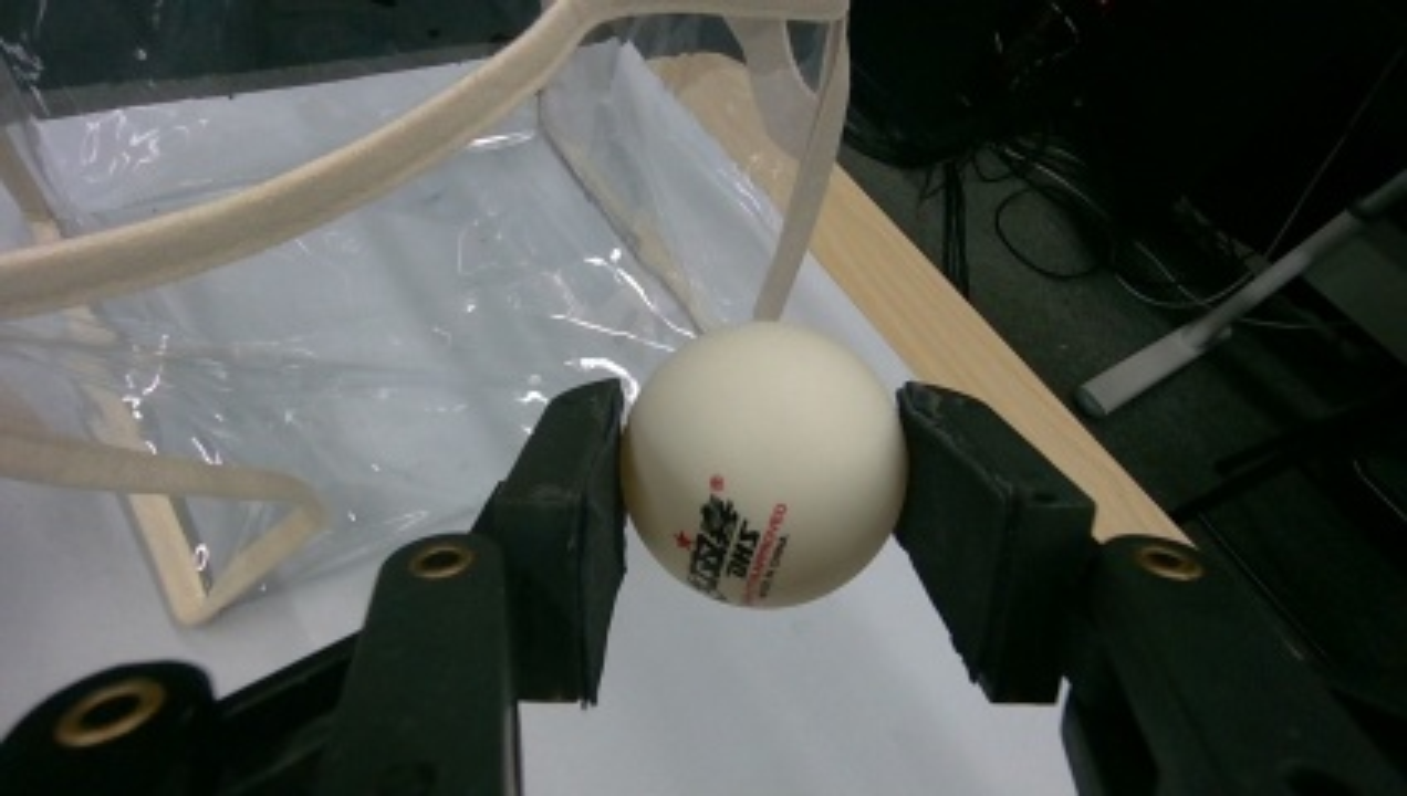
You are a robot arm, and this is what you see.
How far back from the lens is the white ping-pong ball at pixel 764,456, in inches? 3 in
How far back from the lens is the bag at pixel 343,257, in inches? 13 in
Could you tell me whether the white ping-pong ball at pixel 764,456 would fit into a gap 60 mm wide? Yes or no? Yes
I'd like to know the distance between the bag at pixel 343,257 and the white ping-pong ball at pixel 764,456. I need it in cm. 33 cm
